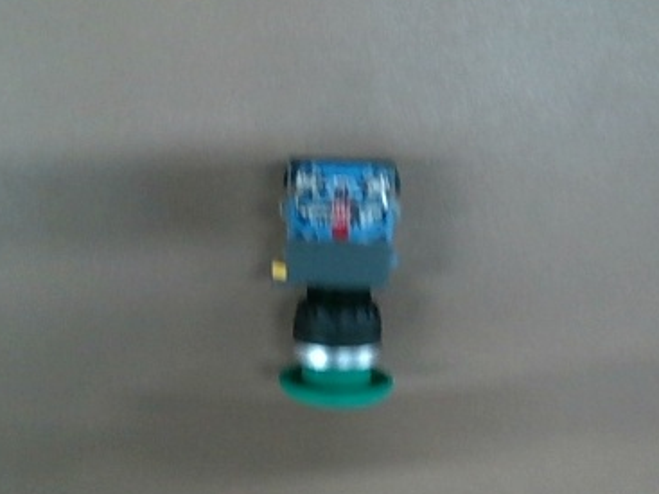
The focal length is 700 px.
1. depth from camera for the spot at [209, 0]
I need it in m. Answer in JSON.
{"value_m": 0.230}
2. What depth does the camera see the spot at [284, 67] at in m? Answer in JSON.
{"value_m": 0.232}
3. The spot at [327, 72] is how far from the camera in m? Answer in JSON.
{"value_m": 0.231}
